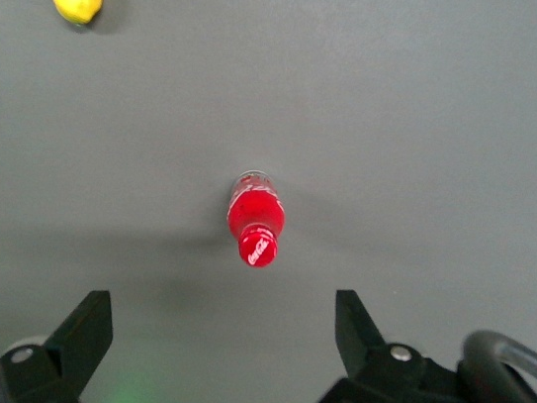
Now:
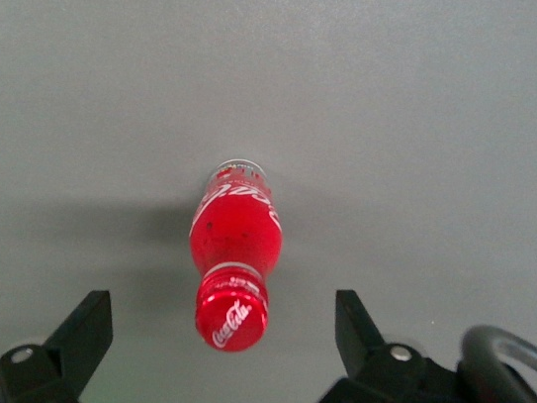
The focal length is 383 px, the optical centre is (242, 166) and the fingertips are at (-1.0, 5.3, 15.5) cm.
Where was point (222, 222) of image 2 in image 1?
[249, 204]
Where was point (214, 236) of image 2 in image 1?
[245, 212]
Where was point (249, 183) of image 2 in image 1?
[264, 185]
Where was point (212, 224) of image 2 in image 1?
[243, 205]
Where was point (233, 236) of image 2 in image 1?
[257, 210]
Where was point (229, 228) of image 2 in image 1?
[254, 206]
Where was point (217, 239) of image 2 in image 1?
[246, 213]
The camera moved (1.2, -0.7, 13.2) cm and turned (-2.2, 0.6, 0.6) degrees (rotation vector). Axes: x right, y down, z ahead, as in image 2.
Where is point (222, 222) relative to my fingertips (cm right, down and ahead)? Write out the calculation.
Match in image 1: (249, 204)
Lens distortion: small
With the camera's turn undone = (249, 204) rotated by (2.2, -0.6, -0.6) degrees = (245, 189)
Disparity in y = 189 - 222 = -33 px
Pixels from centre = 189 - 166 = 23 px
Depth = (focal length * move down - pixels from centre * move ahead) / disparity = (383 * (-0.7) - 23 * 13.2) / (-33) = (-268.1 - 303.6) / (-33) = -571.7 / (-33) = 17.3 cm
Right of the camera = (x - centre x) * depth / focal length = (222 - 242) * 17.3 / 383 = -0.9 cm
Down from the camera = (y - centre y) * depth / focal length = (222 - 166) * 17.3 / 383 = 2.5 cm
From the fingertips = (right, down, depth) - fingertips = (-0.9, 2.5, 17.3) - (-1.0, 5.3, 15.5) = (0.1, -2.8, 1.8) cm
Between the fingers? no
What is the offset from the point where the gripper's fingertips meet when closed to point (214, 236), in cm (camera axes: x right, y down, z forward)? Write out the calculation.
Match in image 1: (245, 212)
Lens distortion: small
With the camera's turn undone = (245, 212) rotated by (2.2, -0.6, -0.6) degrees = (241, 197)
Disparity in y = 197 - 236 = -39 px
Pixels from centre = 197 - 166 = 31 px
Depth = (focal length * move down - pixels from centre * move ahead) / disparity = (383 * (-0.7) - 31 * 13.2) / (-39) = (-268.1 - 409.2) / (-39) = -677.3 / (-39) = 17.4 cm
Right of the camera = (x - centre x) * depth / focal length = (214 - 242) * 17.4 / 383 = -1.3 cm
Down from the camera = (y - centre y) * depth / focal length = (236 - 166) * 17.4 / 383 = 3.2 cm
From the fingertips = (right, down, depth) - fingertips = (-1.3, 3.2, 17.4) - (-1.0, 5.3, 15.5) = (-0.3, -2.1, 1.9) cm
Between the fingers? no
